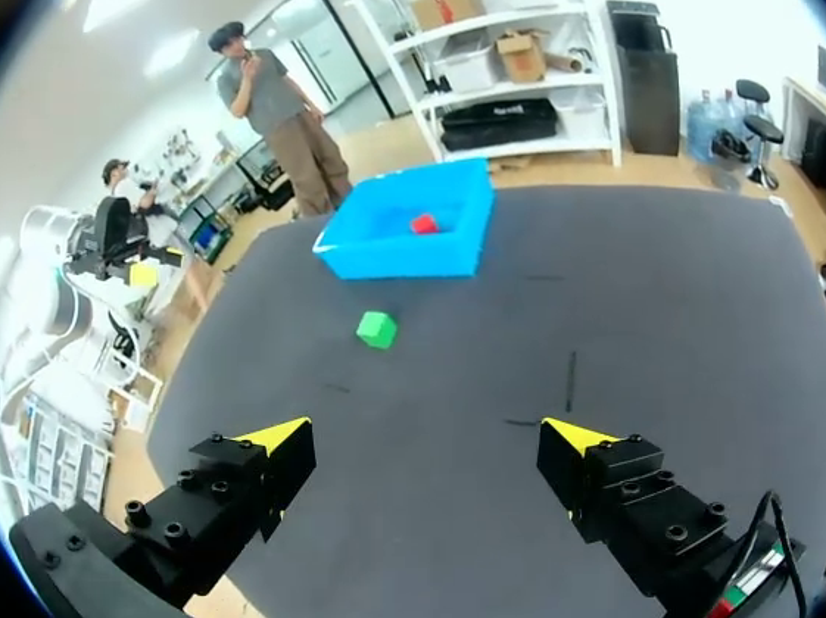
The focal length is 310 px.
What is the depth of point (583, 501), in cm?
7.1
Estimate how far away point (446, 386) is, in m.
0.306
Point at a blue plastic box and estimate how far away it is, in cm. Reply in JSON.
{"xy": [396, 256], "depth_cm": 37.5}
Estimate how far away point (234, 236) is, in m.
3.038
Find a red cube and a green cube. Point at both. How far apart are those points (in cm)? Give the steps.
Red cube: at (421, 224), depth ~ 41.4 cm
Green cube: at (376, 330), depth ~ 34.4 cm
Offset in the image plane ~ 14.9 cm
Depth offset = 41.4 - 34.4 = 7.0 cm
Straight-line distance = sqrt(offset in the image plane**2 + depth offset**2) = sqrt(14.9**2 + 7.0**2) = 16.5 cm
